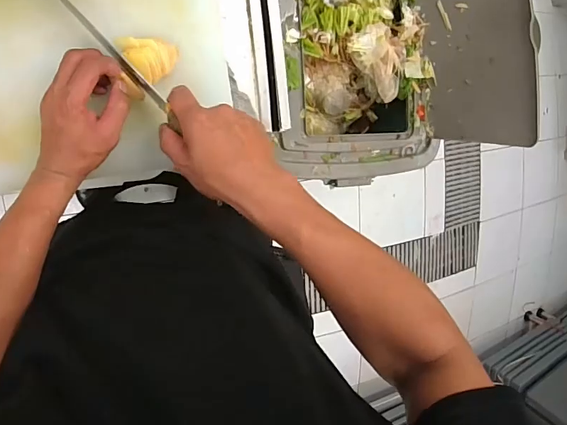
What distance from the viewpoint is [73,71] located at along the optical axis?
1.150 feet

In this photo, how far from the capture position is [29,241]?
346 millimetres

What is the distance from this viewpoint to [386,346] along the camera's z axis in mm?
347

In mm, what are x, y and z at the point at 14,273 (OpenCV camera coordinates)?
(-232, 59, 326)

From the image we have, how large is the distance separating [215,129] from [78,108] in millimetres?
130

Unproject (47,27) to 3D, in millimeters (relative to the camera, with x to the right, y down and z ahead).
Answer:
(-240, -195, 376)

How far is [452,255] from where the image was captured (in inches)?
72.66

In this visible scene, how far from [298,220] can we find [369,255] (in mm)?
69

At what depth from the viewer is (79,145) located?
0.372 metres

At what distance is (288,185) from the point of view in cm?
37.9

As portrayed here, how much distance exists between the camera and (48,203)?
0.367m

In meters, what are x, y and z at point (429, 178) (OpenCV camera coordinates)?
(0.590, -0.123, 1.675)

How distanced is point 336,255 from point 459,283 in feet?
5.774

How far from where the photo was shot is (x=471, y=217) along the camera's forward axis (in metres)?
1.834

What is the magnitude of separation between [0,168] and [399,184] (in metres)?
1.438

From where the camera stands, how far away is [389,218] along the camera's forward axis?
1640mm
